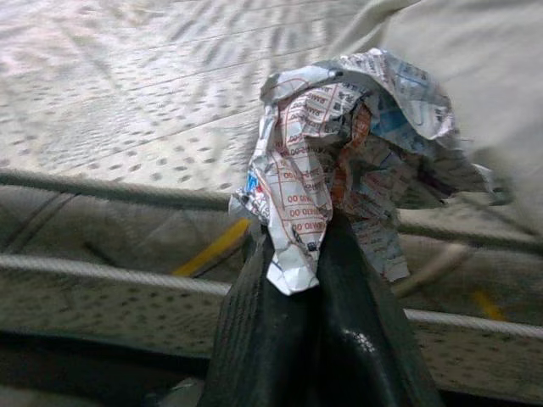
Q: Please report the distance between the lens and the spot at (509, 15). Roughly is fine. Use a full sentence.
A: The camera is separated from the spot at (509, 15) by 0.23 meters.
Q: Work out how far the spot at (509, 15) is from the crumpled paper at pixel (339, 153). Roughly is fine. Use a full sentence.
A: Measured point to point, the spot at (509, 15) and the crumpled paper at pixel (339, 153) are 0.22 meters apart.
Q: Quick one: depth of the crumpled paper at pixel (339, 153)? Roughly is fine. Use a full sentence.
A: The distance between the lens and the crumpled paper at pixel (339, 153) is 0.10 meters.
Q: Camera-to-spot at (370, 206) range? Roughly is fine. Use a full sentence.
A: The spot at (370, 206) lies at roughly 0.12 meters from the camera.
Q: I want to know how far the spot at (71, 59) is from the camera. Roughly is fine. Use a full sentence.
A: The z-distance from the camera to the spot at (71, 59) is 0.42 meters.
Q: the depth at the spot at (409, 30)? Roughly is fine. Use a full sentence.
A: The spot at (409, 30) appears at a camera distance of 0.27 meters.
Q: Tell me how far into the scene the spot at (38, 198) sits, measured from the camera. Roughly is fine. Use a full sentence.
A: From the viewpoint of this photo, the spot at (38, 198) is 0.26 meters away.
Q: Given 0.1 meters, is the spot at (139, 192) nearer the camera than that? (Y/N)
A: N
